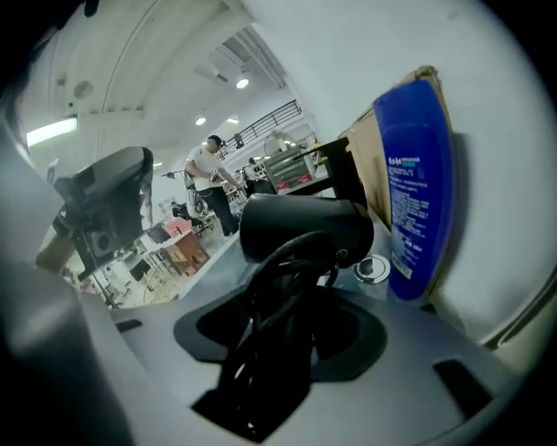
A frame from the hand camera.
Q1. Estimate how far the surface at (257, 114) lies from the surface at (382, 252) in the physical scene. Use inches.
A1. Somewhere around 255.0 inches.

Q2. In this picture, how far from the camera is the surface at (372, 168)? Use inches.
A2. Looks like 9.3 inches.

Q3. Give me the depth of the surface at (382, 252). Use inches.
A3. 6.4 inches or so.

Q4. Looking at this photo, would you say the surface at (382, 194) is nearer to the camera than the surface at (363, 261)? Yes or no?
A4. No

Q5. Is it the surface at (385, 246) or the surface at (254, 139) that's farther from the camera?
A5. The surface at (254, 139) is deeper.

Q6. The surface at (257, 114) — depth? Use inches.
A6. It's roughly 184.3 inches from the lens.

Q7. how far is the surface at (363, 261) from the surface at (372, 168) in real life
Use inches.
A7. Best guess: 8.0 inches.

